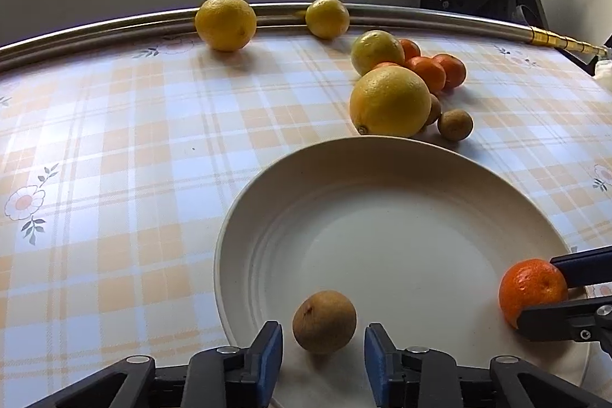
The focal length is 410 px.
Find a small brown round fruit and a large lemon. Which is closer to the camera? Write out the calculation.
Small brown round fruit: pixel (324, 323), depth ≈ 15.5 cm
Large lemon: pixel (223, 19), depth ≈ 33.1 cm
Compare the depths: 15.5 < 33.1
Closer to the camera: small brown round fruit
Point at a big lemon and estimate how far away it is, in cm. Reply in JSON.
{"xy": [376, 46], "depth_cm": 32.4}
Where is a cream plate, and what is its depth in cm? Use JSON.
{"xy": [406, 227], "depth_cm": 23.8}
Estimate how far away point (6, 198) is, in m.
0.213
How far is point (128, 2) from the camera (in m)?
1.100
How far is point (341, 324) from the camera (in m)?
0.156
